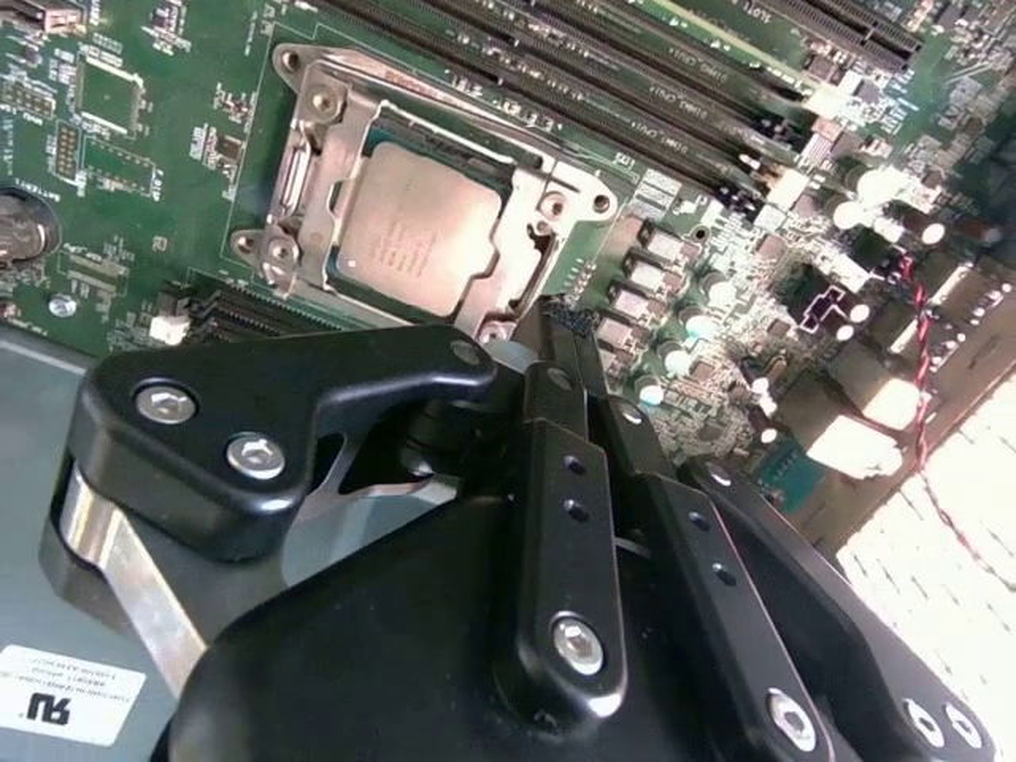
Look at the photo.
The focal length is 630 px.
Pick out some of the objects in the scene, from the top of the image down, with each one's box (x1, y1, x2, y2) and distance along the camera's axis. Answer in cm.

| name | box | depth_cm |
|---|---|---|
| green motherboard | [0, 0, 1016, 510] | 17.9 |
| silver CPU processor | [232, 44, 618, 340] | 17.8 |
| red twisted wire | [902, 256, 1016, 592] | 17.0 |

